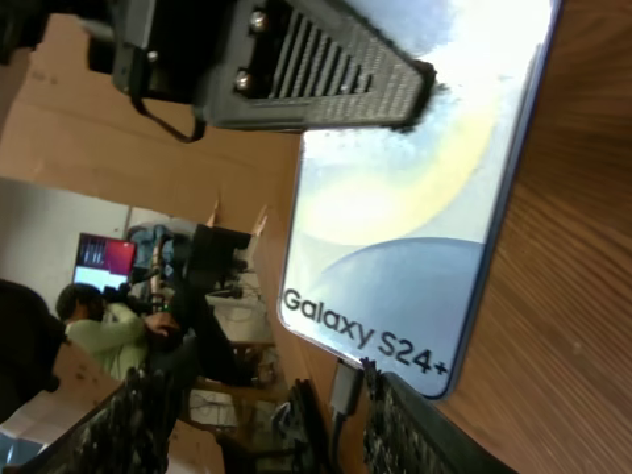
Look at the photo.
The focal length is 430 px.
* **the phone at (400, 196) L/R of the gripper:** right
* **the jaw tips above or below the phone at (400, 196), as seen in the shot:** below
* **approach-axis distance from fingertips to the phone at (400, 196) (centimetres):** 6.5
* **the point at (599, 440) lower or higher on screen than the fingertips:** lower
